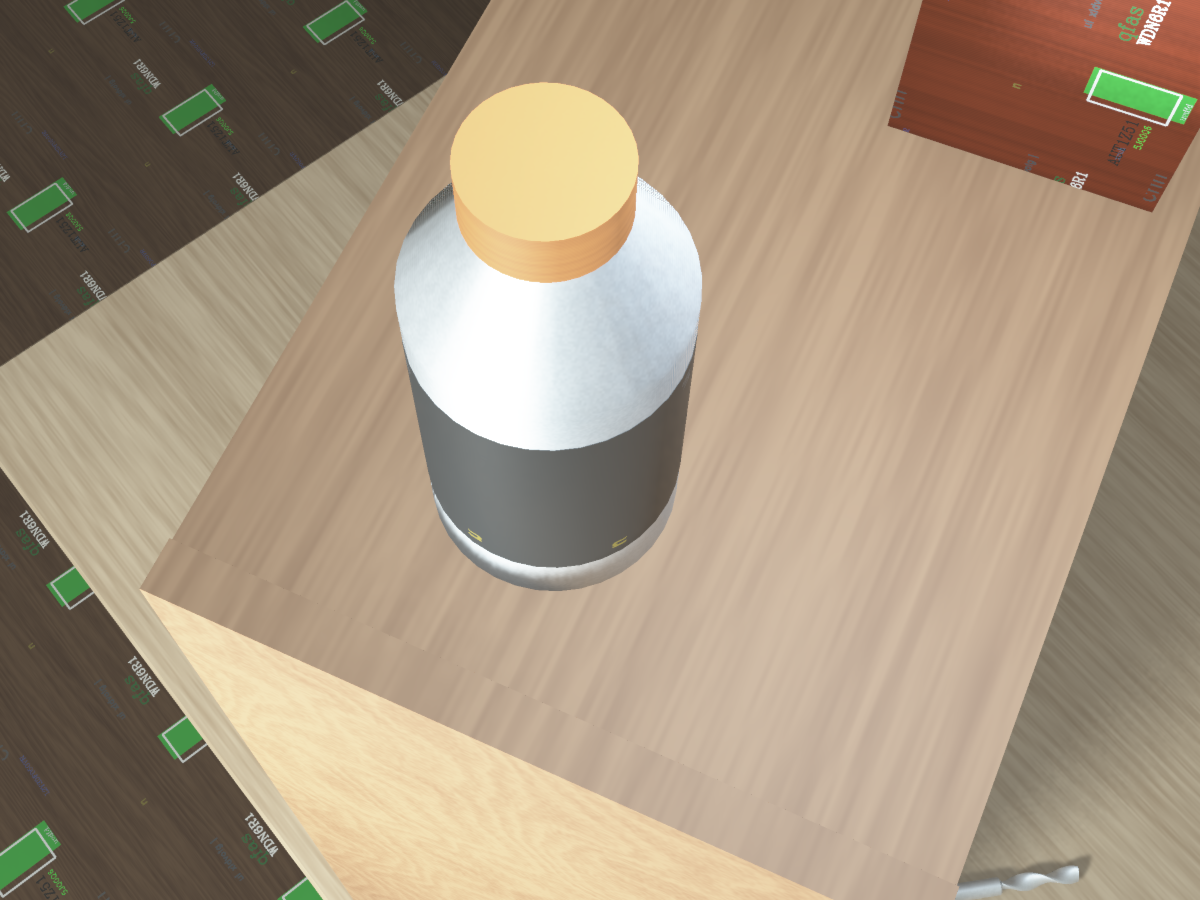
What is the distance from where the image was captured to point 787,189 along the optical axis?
42.3 cm

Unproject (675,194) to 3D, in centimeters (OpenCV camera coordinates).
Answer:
(1.8, -6.2, 42.2)

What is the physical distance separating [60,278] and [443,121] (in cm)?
184.4

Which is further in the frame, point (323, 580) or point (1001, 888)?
point (1001, 888)

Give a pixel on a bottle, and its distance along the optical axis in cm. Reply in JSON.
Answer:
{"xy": [550, 340], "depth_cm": 29.0}

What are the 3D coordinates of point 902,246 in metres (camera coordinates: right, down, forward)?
(0.073, -0.049, 0.416)

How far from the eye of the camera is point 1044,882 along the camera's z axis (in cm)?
93.2

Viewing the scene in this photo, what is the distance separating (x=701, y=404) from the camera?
0.398 m

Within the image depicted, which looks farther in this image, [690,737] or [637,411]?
[690,737]

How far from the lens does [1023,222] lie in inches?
16.51

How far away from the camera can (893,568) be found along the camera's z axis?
38.2cm

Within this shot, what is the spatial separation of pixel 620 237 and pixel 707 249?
0.451ft

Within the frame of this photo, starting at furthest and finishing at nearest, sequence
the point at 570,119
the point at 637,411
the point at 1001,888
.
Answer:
the point at 1001,888
the point at 637,411
the point at 570,119

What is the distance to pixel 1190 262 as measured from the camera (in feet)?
3.603

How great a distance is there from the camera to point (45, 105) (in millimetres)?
2262

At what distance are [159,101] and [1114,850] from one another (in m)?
1.714

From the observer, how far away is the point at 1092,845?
946 mm
